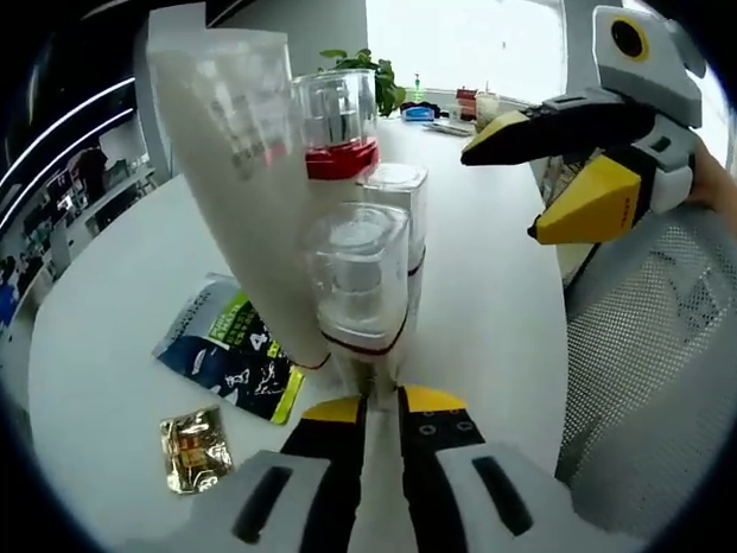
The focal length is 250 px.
Looking through the camera, the surface at [287, 354] is about 12.5 cm away.
Looking through the camera, the surface at [567, 399] is about 12.6 cm away.
Looking through the camera, the surface at [319, 345] is about 12.2 cm away.
